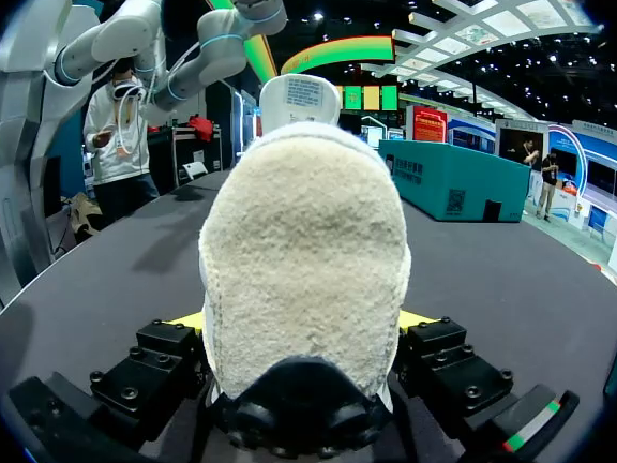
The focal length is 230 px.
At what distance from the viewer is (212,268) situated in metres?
0.061

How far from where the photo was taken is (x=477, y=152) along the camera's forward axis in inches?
12.35

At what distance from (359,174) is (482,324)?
0.175 m

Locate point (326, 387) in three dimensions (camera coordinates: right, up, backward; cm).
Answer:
(0.5, -4.1, -5.0)

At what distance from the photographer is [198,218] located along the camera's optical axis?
1.162ft

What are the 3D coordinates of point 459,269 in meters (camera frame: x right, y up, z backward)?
(0.172, -0.044, -0.216)

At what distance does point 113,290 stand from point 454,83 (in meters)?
9.437

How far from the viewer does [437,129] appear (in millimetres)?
5948

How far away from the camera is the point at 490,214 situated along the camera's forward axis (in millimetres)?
363

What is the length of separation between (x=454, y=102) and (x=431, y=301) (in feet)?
30.147

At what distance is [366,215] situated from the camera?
0.199ft

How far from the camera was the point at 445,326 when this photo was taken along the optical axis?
0.236ft

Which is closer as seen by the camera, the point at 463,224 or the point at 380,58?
the point at 463,224

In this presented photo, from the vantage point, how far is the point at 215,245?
6.1cm

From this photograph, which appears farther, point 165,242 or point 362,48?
point 362,48

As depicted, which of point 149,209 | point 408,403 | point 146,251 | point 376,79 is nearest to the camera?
point 408,403

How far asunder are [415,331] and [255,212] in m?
0.071

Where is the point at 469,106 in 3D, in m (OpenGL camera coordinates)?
(6.069, 4.598, -5.913)

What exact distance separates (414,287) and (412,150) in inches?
14.48

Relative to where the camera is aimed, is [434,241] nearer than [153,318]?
No

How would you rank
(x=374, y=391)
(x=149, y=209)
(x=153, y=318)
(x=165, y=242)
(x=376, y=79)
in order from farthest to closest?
(x=376, y=79) > (x=149, y=209) > (x=165, y=242) > (x=153, y=318) > (x=374, y=391)

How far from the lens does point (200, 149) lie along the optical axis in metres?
2.220

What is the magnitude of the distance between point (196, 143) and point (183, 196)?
2036mm
